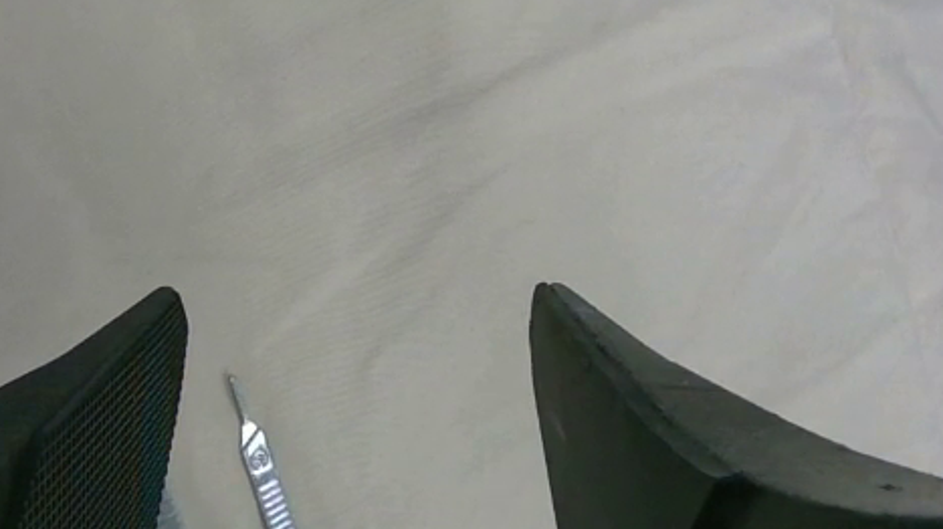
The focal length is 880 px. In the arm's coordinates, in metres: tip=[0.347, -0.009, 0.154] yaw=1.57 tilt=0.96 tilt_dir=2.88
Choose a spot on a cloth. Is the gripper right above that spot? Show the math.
Cloth: at (346, 21)
Where the gripper would land: (211, 275)
Offset right in the picture ~ 0.044 m
Offset up in the picture ~ 0.084 m
Picture right, in the arm's axes = (cos(yaw), sin(yaw)) = (cos(1.57), sin(1.57)) = (0.001, 1.000)
Picture up, in the arm's axes = (-sin(yaw), cos(yaw)) = (-1.000, 0.001)
Move = offset right * picture right + offset up * picture up = 0.044 * (0.001, 1.000) + 0.084 * (-1.000, 0.001) = (-0.084, 0.044) m
Goal = tip + move = (0.347, -0.009) + (-0.084, 0.044) = (0.263, 0.035) m
Length of the move = sqrt((-0.084)**2 + 0.044**2) = 0.095 m
Lined up (within 0.02 m)? 0.095 >= 0.02, so no
